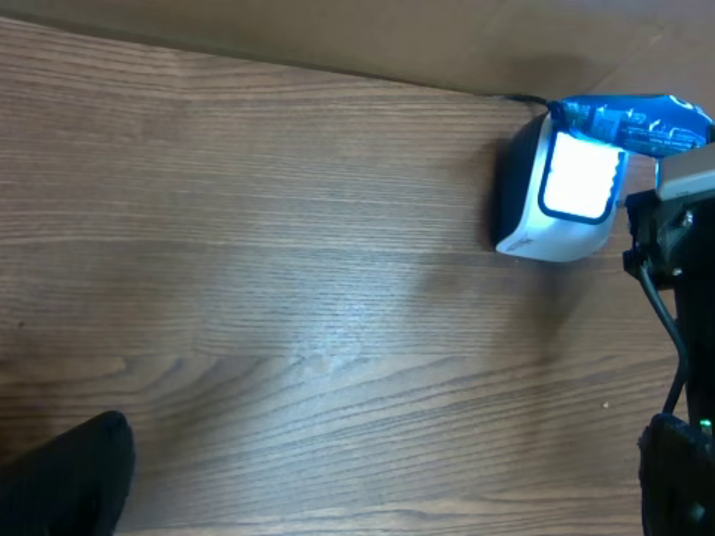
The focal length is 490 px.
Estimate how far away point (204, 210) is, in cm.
39.2
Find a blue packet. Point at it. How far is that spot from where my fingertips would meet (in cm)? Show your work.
Where the fingertips would meet: at (376, 440), depth ≈ 9.5 cm
Blue packet: at (654, 125), depth ≈ 32.3 cm
Ahead = object depth − fingertip depth = 32.3 − 9.5 = 22.8 cm
Right of the fingertips ≈ 18.5 cm
Down from the fingertips ≈ -13.1 cm
Straight-line distance = √(ahead² + right² + down²) = √(22.8² + 18.5² + (-13.1)²) = 32.2 cm
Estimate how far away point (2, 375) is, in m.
0.336
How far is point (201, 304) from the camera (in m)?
0.380
